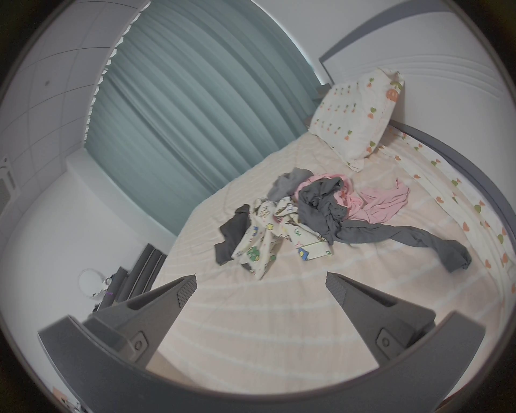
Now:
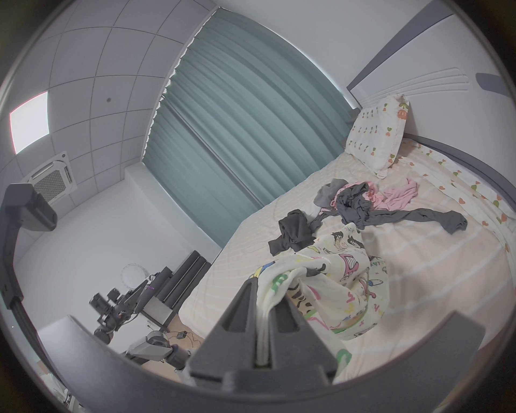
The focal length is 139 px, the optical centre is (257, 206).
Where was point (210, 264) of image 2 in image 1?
[165, 256]
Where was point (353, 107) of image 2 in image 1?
[323, 83]
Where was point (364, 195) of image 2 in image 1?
[336, 196]
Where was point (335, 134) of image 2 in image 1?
[298, 111]
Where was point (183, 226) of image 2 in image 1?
[134, 217]
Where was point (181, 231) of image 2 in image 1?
[131, 223]
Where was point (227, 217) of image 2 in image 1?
[179, 204]
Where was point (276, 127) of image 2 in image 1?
[230, 100]
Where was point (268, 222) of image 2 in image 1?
[218, 214]
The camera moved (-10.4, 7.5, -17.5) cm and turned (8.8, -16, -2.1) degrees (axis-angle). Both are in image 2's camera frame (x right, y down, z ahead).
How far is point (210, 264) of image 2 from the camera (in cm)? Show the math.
Same point in image 1: (165, 256)
Lens distortion: too large to triangulate
Depth ≈ 274.2 cm
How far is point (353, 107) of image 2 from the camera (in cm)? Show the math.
Same point in image 1: (323, 83)
Lens distortion: too large to triangulate
Depth ≈ 105.6 cm
